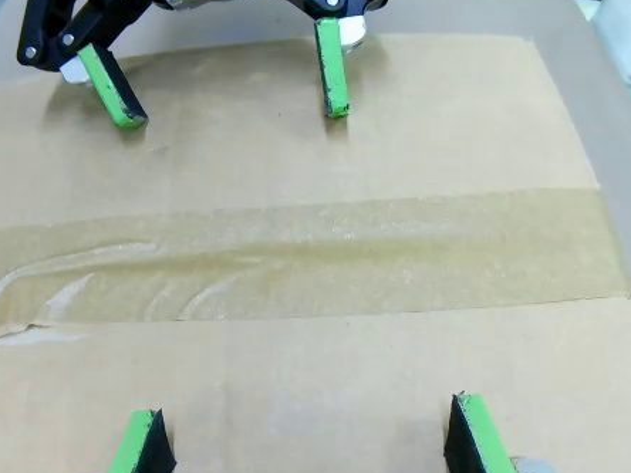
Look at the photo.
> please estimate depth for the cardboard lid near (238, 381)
Roughly 15.8 centimeters from the viewpoint.
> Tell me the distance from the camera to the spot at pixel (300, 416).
I'd estimate 15.2 centimeters.
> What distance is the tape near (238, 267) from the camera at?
The depth is 17.9 centimeters.
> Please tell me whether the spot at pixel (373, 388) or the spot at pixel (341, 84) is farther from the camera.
The spot at pixel (341, 84) lies farther out.
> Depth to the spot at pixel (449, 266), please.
I'd say 17.7 centimeters.
